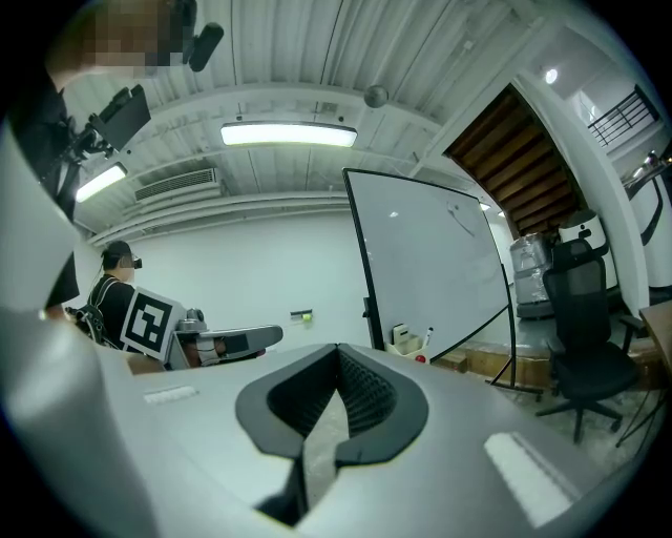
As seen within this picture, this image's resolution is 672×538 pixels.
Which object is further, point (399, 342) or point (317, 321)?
point (317, 321)

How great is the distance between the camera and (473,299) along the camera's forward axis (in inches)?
26.73

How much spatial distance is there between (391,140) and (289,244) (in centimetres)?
199.1

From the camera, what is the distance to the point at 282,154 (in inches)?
65.08

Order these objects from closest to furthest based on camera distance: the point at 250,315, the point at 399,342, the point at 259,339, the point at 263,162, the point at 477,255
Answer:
the point at 259,339, the point at 399,342, the point at 477,255, the point at 263,162, the point at 250,315

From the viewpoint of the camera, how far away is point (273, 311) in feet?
6.932

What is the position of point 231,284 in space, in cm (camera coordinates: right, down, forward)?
(-154.4, 25.4, 206.0)

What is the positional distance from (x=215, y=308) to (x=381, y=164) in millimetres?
3163

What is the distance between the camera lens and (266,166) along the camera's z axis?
177.6 cm

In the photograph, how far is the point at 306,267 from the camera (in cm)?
232.6

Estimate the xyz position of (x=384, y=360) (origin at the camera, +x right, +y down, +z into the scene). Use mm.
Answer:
(27, 53, 80)

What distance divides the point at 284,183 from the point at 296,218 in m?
0.569

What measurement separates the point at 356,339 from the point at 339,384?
2409 millimetres

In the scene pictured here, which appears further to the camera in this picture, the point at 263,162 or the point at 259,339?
the point at 263,162

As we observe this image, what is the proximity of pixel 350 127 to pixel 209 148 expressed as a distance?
58.89 inches

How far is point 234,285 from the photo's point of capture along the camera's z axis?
2.067 m

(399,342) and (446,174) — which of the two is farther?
(446,174)

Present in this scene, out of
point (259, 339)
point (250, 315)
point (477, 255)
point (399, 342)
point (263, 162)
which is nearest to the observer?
point (259, 339)

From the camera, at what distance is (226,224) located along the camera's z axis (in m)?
2.194

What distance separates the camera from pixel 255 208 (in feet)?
6.658

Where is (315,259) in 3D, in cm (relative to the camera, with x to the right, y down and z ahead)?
(-32.9, -11.8, 237.6)

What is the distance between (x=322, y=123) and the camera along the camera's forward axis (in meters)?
1.088

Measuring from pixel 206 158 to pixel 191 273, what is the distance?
1677mm
